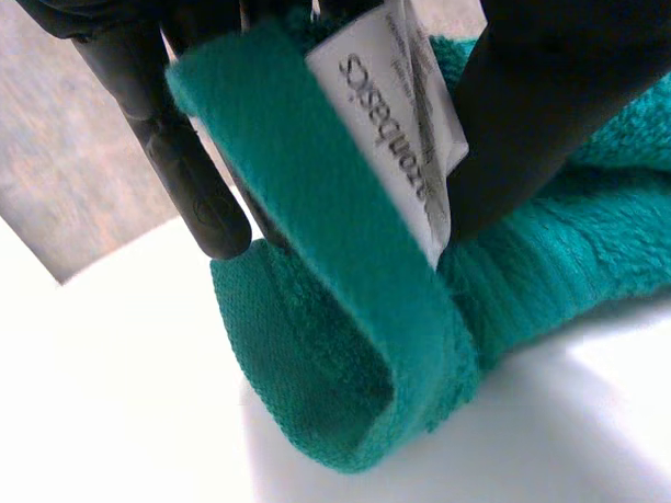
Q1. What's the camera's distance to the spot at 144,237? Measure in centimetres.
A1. 60 centimetres.

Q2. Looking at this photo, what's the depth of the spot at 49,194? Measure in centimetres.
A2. 57 centimetres.

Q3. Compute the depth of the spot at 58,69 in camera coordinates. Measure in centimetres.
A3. 52 centimetres.

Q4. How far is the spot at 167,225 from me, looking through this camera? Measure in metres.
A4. 0.60 metres.

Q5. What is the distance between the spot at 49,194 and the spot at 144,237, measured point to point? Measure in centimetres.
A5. 13 centimetres.

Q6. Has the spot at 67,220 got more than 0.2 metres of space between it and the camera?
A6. Yes.

